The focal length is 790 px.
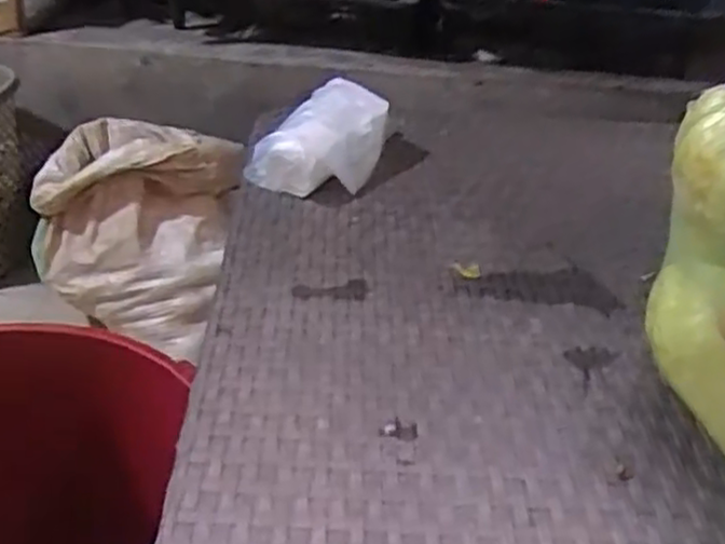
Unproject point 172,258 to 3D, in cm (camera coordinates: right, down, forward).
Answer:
(-32.9, -2.4, 134.3)

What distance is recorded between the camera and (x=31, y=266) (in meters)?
1.47

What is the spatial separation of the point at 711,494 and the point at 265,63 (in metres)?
1.29

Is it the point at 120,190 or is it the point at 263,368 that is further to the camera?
the point at 120,190

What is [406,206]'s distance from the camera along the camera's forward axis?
66.4 centimetres

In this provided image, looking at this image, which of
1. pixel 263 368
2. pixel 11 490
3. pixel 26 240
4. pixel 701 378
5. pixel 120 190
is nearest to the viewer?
pixel 701 378

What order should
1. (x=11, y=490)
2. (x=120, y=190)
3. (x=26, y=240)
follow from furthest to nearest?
(x=26, y=240)
(x=120, y=190)
(x=11, y=490)

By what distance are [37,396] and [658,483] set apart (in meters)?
0.56

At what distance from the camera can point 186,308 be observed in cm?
136.1

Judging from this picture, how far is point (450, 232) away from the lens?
638mm

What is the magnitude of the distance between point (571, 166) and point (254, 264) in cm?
33.7

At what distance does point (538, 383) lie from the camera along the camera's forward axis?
1.682 feet

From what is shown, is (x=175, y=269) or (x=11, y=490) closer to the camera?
(x=11, y=490)

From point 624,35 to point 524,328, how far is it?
1.15 meters

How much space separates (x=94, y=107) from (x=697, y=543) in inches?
60.38

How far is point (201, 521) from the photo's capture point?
0.41m

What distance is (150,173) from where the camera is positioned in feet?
4.21

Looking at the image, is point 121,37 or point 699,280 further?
point 121,37

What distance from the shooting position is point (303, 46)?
62.92 inches

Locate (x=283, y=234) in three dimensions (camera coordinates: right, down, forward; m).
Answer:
(-0.063, -0.030, 0.615)

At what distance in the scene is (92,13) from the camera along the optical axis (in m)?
1.65

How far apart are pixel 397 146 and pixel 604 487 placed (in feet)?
1.27

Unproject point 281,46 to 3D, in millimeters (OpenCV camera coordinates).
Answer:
(-171, -471, 1625)
